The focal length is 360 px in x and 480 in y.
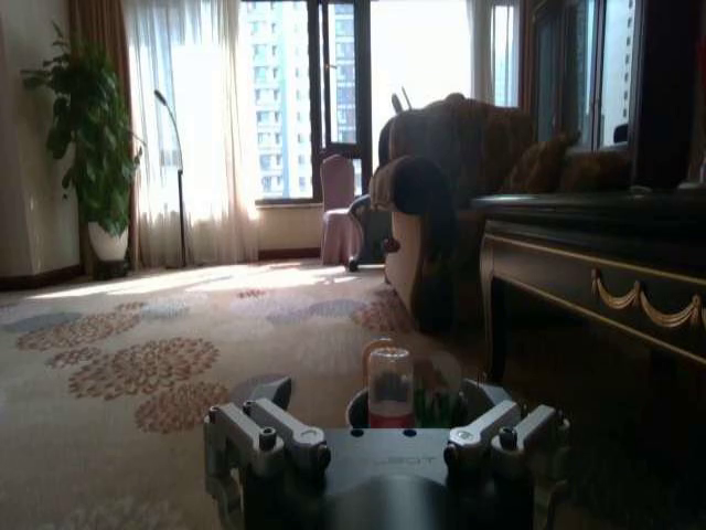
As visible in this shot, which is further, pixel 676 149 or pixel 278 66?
pixel 278 66

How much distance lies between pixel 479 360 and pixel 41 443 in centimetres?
152.0

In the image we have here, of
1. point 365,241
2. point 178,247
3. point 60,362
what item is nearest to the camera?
point 60,362

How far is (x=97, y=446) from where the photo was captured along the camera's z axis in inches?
40.87

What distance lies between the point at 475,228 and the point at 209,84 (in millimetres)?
3415

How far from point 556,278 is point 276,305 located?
1.805 metres

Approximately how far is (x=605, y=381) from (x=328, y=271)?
244.4 centimetres

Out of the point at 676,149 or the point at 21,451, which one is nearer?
the point at 21,451

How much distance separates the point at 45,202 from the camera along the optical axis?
3227 mm

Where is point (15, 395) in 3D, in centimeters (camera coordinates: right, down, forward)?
(-128.2, 34.8, 133.8)

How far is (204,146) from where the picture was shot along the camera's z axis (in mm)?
3984

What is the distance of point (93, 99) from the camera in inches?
124.30

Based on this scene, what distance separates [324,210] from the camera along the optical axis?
4143mm

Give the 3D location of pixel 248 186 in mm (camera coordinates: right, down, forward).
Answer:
(-1239, -734, 4082)

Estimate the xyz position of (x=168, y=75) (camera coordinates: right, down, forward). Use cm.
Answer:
(-206.9, -160.9, 389.1)

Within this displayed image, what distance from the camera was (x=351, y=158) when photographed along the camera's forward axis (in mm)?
4358

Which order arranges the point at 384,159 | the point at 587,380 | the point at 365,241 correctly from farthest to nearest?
the point at 365,241 → the point at 384,159 → the point at 587,380

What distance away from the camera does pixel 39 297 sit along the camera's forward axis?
9.061ft

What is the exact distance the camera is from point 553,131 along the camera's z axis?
12.186 feet

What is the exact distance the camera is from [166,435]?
3.546 ft

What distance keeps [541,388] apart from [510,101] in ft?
11.732

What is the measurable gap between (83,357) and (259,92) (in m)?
3.135

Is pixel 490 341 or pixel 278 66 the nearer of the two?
pixel 490 341
